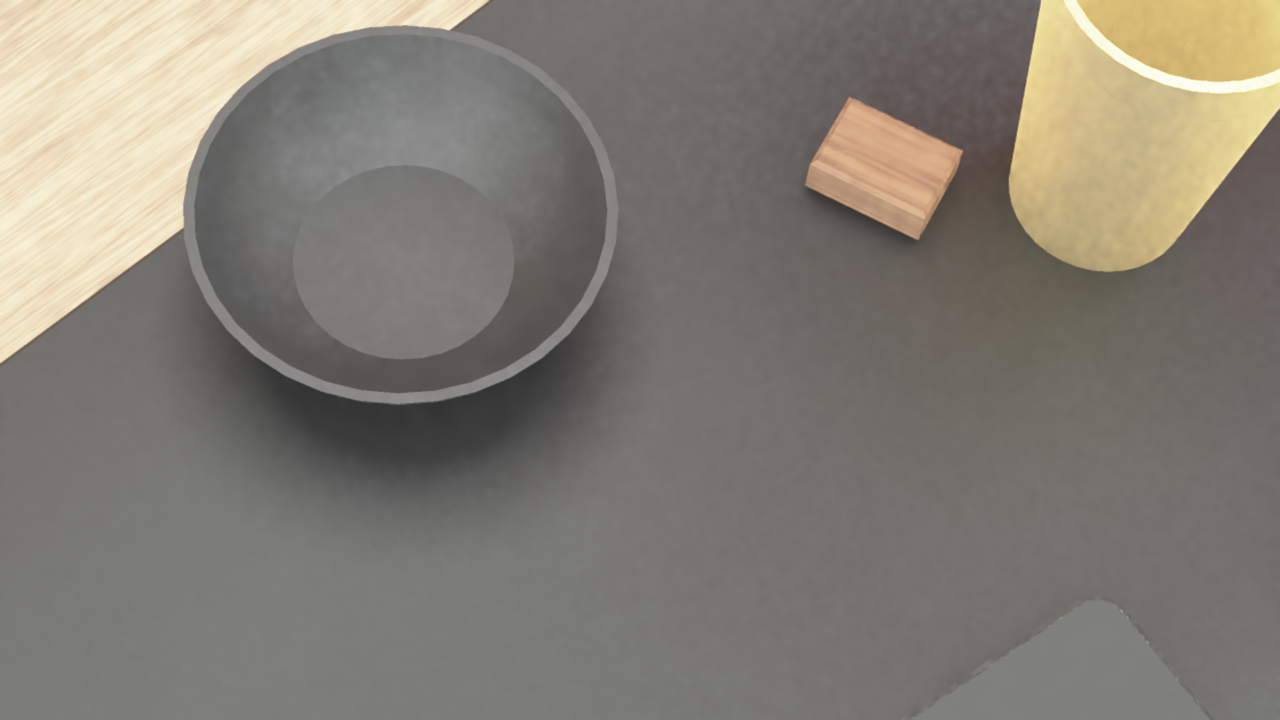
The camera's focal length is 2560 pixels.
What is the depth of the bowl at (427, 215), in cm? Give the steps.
Physical size ≈ 11.6 cm
Endpoints: (183, 215), (617, 215)
Size in the image = 617 - 183 = 434 px
Distance = focal length * physical size / size in the image = 2560 * 11.6 / 434 = 68.4 cm
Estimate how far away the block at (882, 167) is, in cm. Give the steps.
Physical size ≈ 3.7 cm
Endpoints: (825, 139), (941, 196)
Size in the image = sqrt((941 - 825)^2 + (196 - 139)^2) = 129 px
Distance = focal length * physical size / size in the image = 2560 * 3.7 / 129 = 73.4 cm
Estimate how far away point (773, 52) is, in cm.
76.0
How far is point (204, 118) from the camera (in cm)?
112.3
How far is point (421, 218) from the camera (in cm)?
72.3
